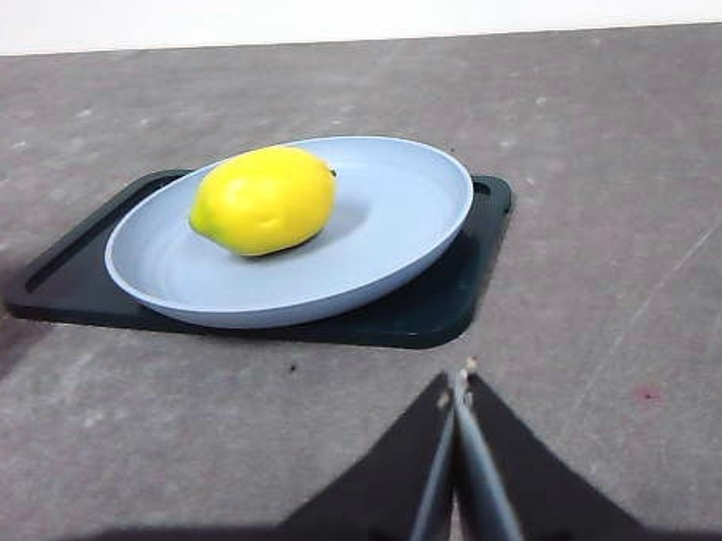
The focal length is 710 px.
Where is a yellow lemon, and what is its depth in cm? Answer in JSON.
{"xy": [262, 200], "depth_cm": 36.2}
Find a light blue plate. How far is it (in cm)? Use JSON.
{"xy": [403, 192], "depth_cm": 43.5}
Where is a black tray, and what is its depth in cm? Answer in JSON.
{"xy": [65, 286], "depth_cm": 39.8}
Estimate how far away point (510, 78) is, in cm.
62.7
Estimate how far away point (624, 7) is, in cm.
71.2
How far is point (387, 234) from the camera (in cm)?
40.1
